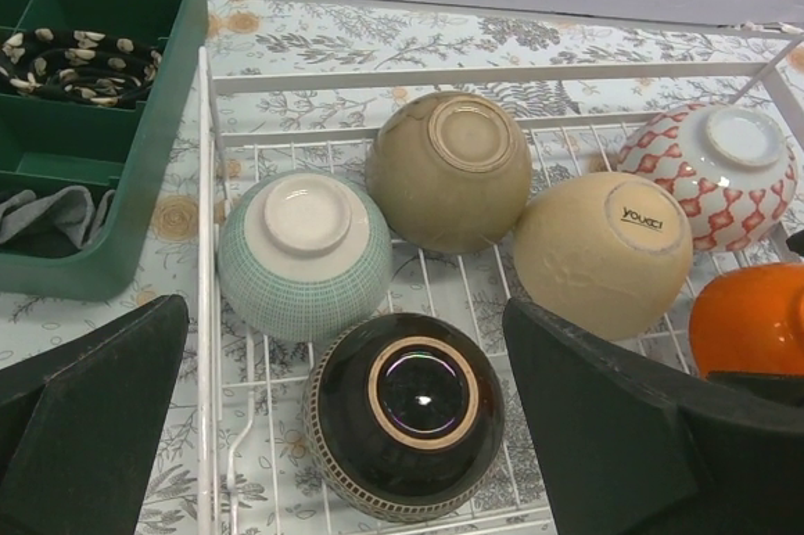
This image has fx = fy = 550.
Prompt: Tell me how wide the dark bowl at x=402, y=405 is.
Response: 9.9 centimetres

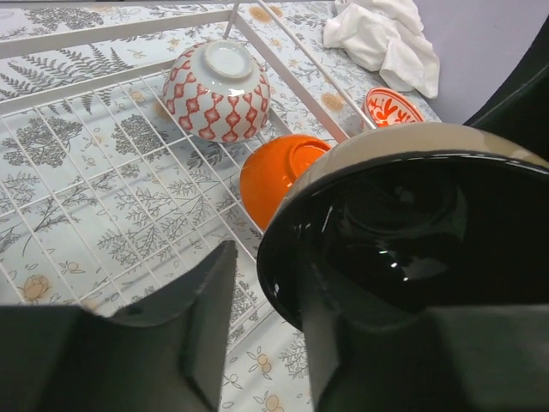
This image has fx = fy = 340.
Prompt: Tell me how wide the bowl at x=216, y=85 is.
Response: 10.8 centimetres

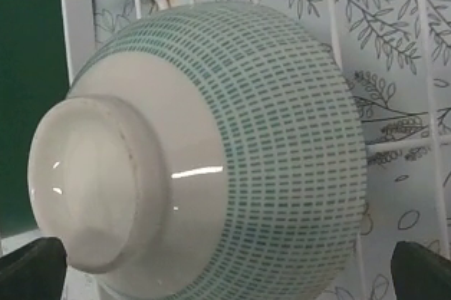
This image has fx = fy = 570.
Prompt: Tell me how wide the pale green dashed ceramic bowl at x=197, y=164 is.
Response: 9.5 centimetres

